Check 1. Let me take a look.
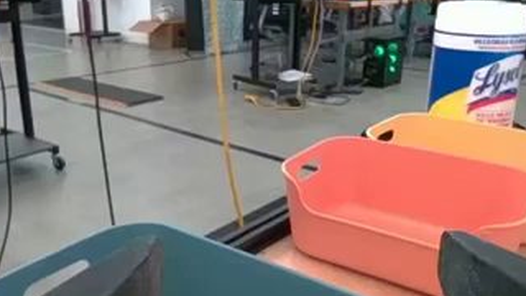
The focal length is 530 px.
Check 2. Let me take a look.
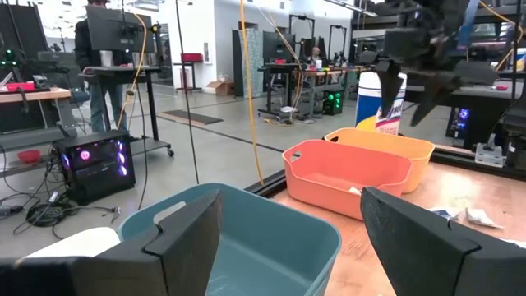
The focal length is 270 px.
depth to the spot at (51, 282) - 0.04 m
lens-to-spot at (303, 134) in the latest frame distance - 3.29 m
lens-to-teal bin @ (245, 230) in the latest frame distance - 0.35 m
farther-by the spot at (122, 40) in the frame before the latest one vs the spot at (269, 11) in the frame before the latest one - 0.97 m
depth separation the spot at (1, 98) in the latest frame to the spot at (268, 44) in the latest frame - 2.81 m
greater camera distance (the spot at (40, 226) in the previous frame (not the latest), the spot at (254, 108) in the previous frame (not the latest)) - the spot at (254, 108) in the previous frame (not the latest)
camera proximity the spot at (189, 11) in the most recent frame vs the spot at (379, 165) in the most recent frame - the spot at (379, 165) in the most recent frame
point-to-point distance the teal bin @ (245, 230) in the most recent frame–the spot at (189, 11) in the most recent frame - 5.40 m
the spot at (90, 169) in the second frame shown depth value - 1.78 m
